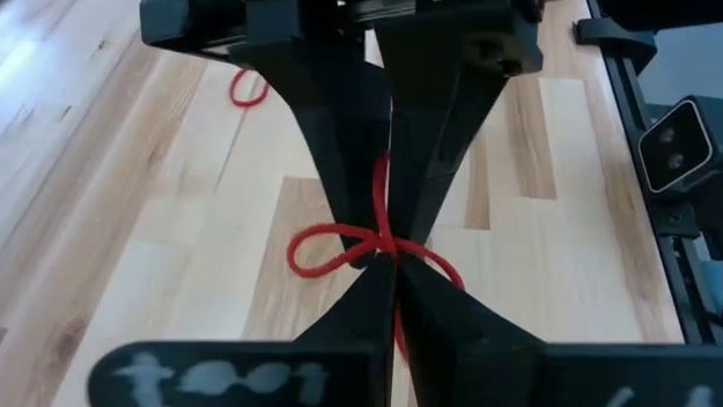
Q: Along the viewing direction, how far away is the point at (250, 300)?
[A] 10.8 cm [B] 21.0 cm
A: [B] 21.0 cm
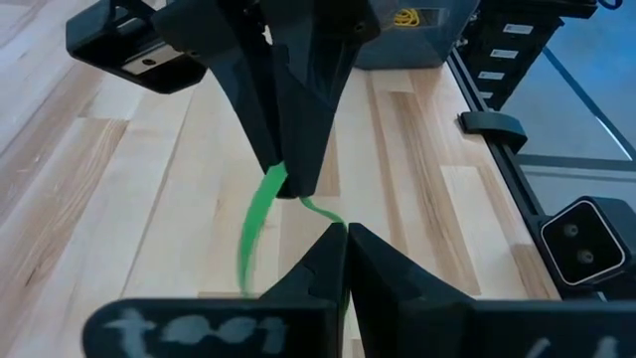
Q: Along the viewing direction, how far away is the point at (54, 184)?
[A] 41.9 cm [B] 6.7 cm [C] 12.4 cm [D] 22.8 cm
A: [D] 22.8 cm
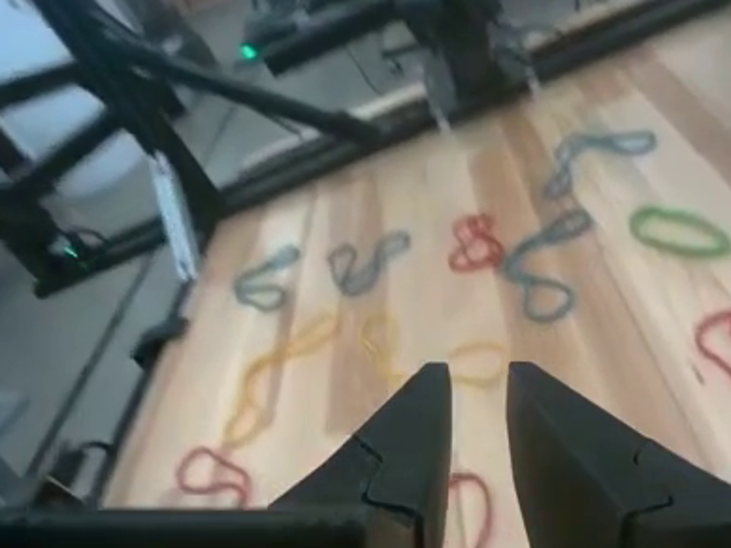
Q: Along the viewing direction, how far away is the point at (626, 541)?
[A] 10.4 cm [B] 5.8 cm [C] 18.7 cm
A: [B] 5.8 cm
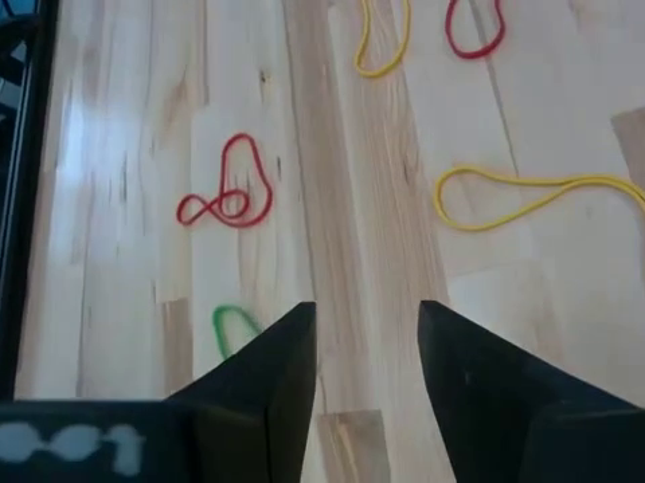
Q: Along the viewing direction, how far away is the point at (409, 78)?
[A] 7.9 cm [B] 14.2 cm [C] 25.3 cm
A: [C] 25.3 cm
